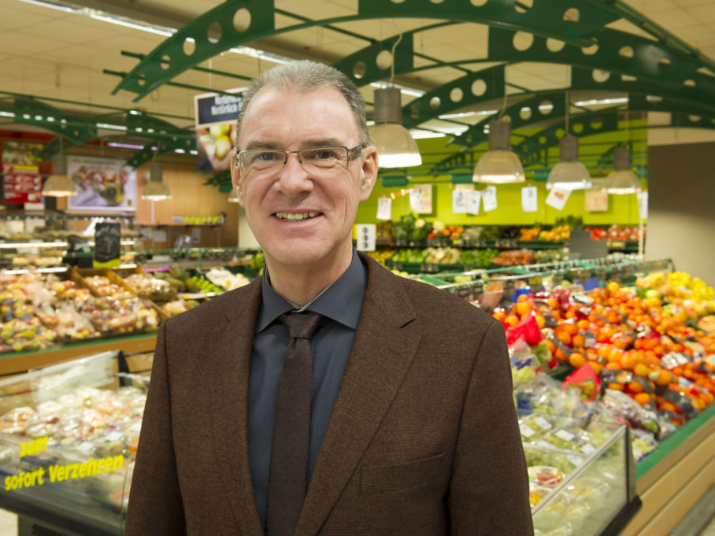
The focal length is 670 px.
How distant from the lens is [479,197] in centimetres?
1029

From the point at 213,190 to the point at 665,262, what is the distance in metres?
12.3

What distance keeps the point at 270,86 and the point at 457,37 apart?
6425 mm

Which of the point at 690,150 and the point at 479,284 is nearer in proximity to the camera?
the point at 479,284

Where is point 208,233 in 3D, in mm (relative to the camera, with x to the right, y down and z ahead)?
(-3983, -925, 17795)

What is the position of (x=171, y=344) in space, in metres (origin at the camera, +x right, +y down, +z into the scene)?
(-0.38, 0.15, 1.35)

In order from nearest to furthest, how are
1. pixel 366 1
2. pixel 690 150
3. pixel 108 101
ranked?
pixel 366 1 < pixel 690 150 < pixel 108 101

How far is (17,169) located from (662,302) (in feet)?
38.0

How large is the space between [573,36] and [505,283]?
243 centimetres

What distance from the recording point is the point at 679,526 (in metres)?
3.75

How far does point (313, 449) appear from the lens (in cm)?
115

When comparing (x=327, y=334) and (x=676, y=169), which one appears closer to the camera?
(x=327, y=334)

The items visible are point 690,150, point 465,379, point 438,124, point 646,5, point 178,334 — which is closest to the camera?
point 465,379

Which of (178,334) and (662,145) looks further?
(662,145)

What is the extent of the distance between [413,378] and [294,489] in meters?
0.28

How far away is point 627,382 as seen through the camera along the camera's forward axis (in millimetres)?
3938

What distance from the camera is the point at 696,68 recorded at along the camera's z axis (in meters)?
3.77

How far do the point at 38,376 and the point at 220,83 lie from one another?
6.76m

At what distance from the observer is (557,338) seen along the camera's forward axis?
421 cm

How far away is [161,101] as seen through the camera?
10.8 meters

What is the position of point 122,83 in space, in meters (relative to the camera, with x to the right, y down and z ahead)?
(-1.30, -1.03, 3.70)

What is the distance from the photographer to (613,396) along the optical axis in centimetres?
370

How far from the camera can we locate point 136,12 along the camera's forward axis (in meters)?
6.03
